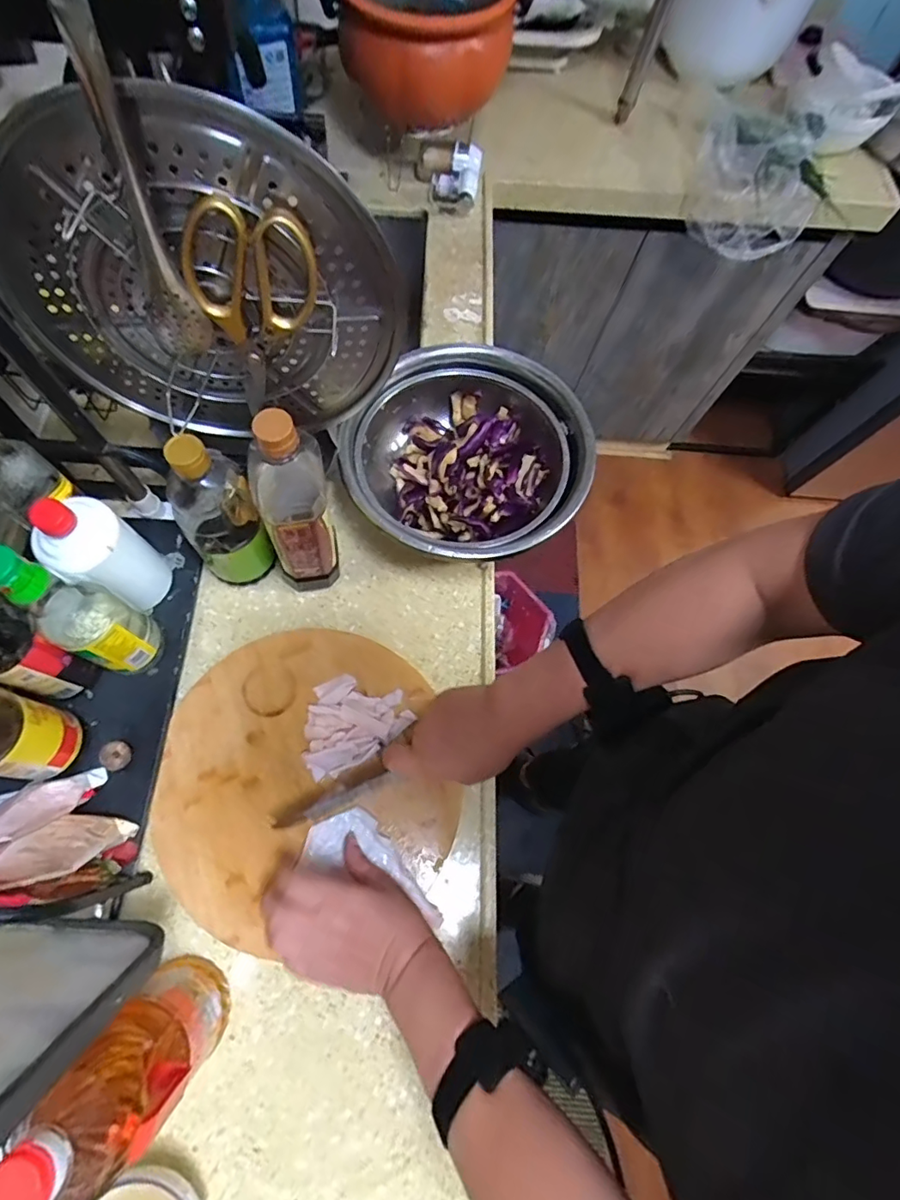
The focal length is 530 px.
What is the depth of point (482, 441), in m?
0.614
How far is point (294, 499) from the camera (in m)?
0.518
